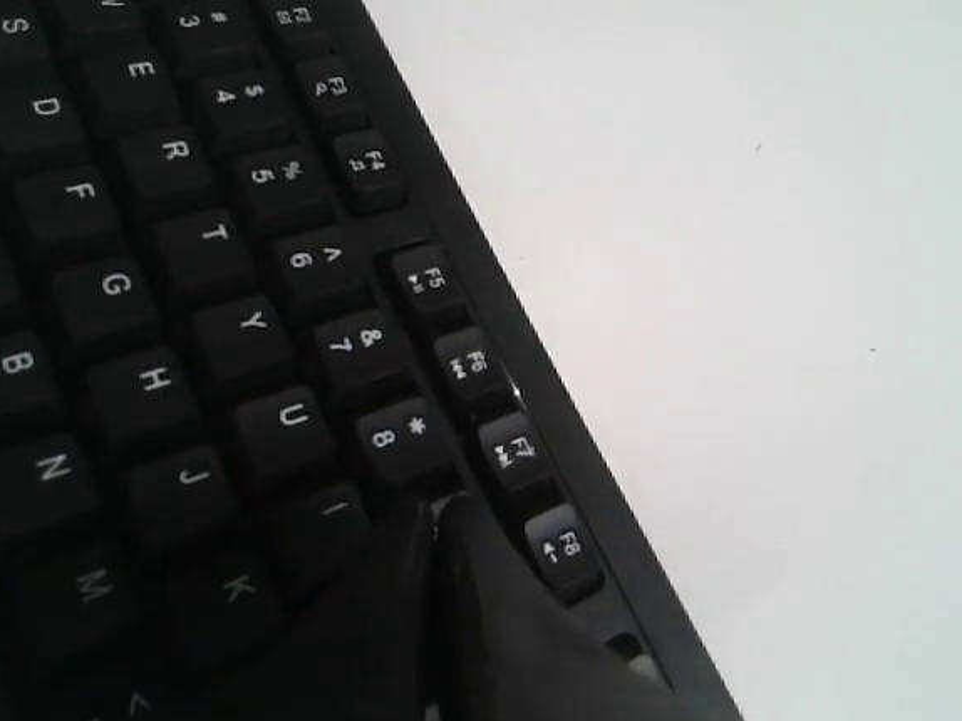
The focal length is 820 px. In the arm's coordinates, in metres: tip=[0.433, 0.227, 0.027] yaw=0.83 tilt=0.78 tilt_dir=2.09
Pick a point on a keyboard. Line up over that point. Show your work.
Keyboard: at (208, 314)
Spot straight below the gripper: (398, 614)
Offset right in the picture ≈ -0.036 m
Offset up in the picture ≈ 0.050 m
Picture right, in the arm's axes = (cos(yaw), sin(yaw)) = (cos(0.83), sin(0.83)) = (0.675, 0.738)
Picture up, in the arm's axes = (-sin(yaw), cos(yaw)) = (-0.738, 0.675)
Move = offset right · picture right + offset up · picture up = -0.036 · (0.675, 0.738) + 0.050 · (-0.738, 0.675) = (-0.061, 0.007) m
Target = tip + move = (0.433, 0.227) + (-0.061, 0.007) = (0.372, 0.234) m
Length of the move = √((-0.061)² + 0.007²) = 0.061 m
Lined up to begin with (within 0.02 m)? 0.061 ≥ 0.02, so no
